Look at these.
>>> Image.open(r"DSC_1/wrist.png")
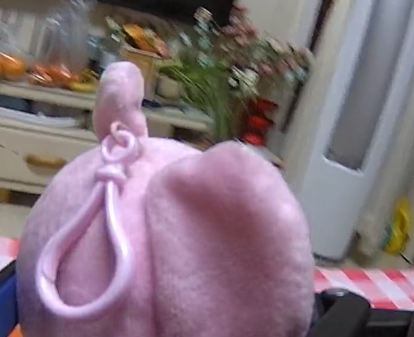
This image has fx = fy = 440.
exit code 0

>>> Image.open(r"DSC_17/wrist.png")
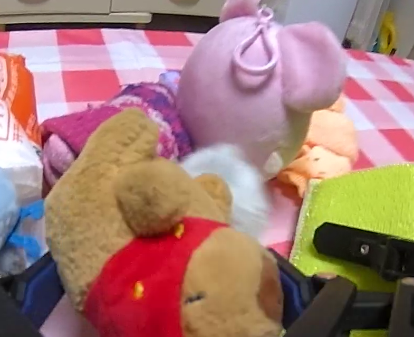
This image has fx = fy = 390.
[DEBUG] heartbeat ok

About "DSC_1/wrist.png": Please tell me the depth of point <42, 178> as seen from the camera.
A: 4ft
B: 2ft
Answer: A
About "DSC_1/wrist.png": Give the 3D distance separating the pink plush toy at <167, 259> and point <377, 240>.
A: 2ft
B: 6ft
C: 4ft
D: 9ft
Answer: B
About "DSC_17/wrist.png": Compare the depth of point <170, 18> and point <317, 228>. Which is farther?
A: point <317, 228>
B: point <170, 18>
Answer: B
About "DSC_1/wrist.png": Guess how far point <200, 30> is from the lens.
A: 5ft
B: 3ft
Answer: A
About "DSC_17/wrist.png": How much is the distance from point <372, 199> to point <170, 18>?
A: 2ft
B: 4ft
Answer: B
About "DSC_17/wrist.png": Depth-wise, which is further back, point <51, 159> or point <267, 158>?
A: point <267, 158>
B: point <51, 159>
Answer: A
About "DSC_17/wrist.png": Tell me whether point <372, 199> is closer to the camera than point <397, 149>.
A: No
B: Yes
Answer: B
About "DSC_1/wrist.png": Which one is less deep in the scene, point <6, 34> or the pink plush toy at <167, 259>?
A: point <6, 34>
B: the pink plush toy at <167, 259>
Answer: B
